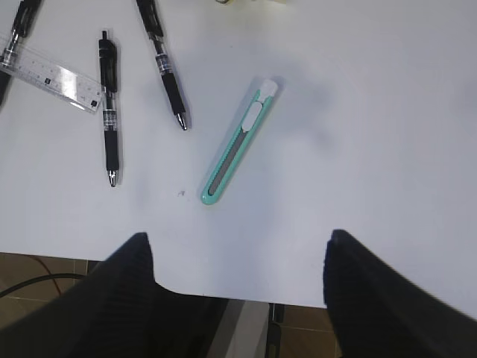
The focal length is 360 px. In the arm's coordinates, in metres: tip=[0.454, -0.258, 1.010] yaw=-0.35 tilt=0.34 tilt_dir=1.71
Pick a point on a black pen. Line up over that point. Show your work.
Black pen: pixel (24, 29)
Going straight down, the gripper lands at: (271, 162)
Gap right in the image ≈ -0.243 m
Gap up in the image ≈ 0.127 m
Image right, in the arm's axes = (cos(yaw), sin(yaw)) = (cos(-0.35), sin(-0.35)) = (0.939, -0.343)
Image up, in the arm's axes = (-sin(yaw), cos(yaw)) = (0.343, 0.939)
Move = gap right × image right + gap up × image up = -0.243 × (0.939, -0.343) + 0.127 × (0.343, 0.939) = (-0.185, 0.203) m
Goal = tip + move = (0.454, -0.258) + (-0.185, 0.203) = (0.269, -0.055) m
Distance to move = √((-0.185)² + 0.203²) = 0.275 m
Lined up before moving (within 0.02 m)? 0.275 ≥ 0.02, so no
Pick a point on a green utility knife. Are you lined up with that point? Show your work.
Green utility knife: pixel (261, 104)
Going straight down, the gripper lands at: (271, 162)
Gap right in the image ≈ -0.010 m
Gap up in the image ≈ 0.053 m
Image right, in the arm's axes = (cos(yaw), sin(yaw)) = (cos(-0.35), sin(-0.35)) = (0.939, -0.343)
Image up, in the arm's axes = (-sin(yaw), cos(yaw)) = (0.343, 0.939)
Move = gap right × image right + gap up × image up = -0.010 × (0.939, -0.343) + 0.053 × (0.343, 0.939) = (0.009, 0.053) m
Goal = tip + move = (0.454, -0.258) + (0.009, 0.053) = (0.463, -0.205) m
Distance to move = √(0.009² + 0.053²) = 0.054 m
Lined up (within 0.02 m)? 0.054 ≥ 0.02, so no
